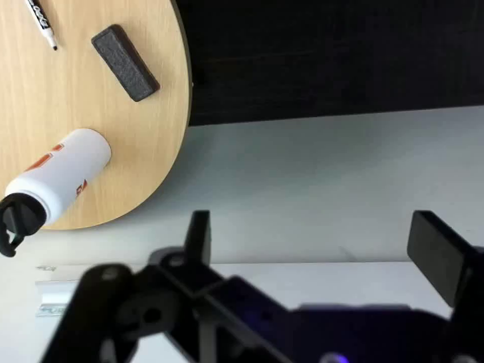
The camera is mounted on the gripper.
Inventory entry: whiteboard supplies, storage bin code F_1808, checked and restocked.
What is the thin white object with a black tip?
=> A marker pen
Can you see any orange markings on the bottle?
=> Yes, there are orange markings on the bottle.
Find the true width of the duster located at (125, 62). Report lengths in millimetres.
=> 55 mm
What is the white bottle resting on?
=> The white bottle is on a light wooden surface with a rounded edge.
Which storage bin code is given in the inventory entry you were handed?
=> F_1808
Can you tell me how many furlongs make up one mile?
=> 8 furlongs
